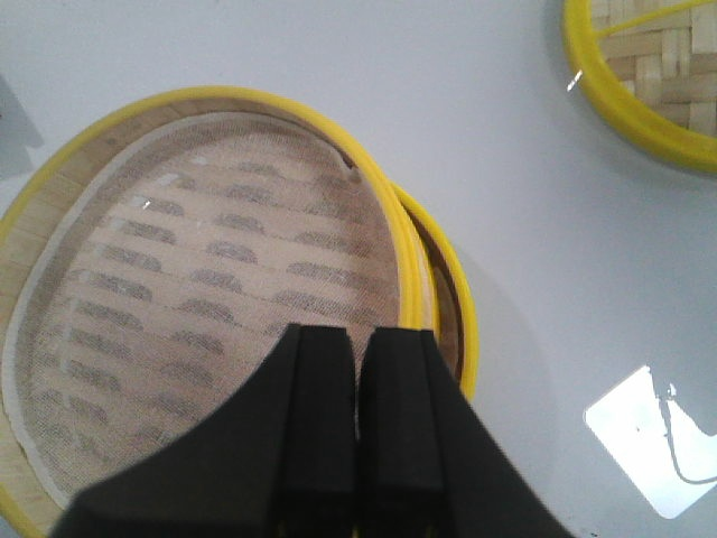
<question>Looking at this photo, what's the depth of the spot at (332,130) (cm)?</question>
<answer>22.3 centimetres</answer>
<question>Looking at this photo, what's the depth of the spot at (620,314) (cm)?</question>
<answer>34.1 centimetres</answer>
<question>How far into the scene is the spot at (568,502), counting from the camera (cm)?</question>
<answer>31.8 centimetres</answer>
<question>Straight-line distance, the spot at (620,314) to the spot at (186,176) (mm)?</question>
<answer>266 millimetres</answer>
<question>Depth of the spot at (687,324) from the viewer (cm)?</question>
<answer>33.6 centimetres</answer>
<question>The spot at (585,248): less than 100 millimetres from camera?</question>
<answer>no</answer>
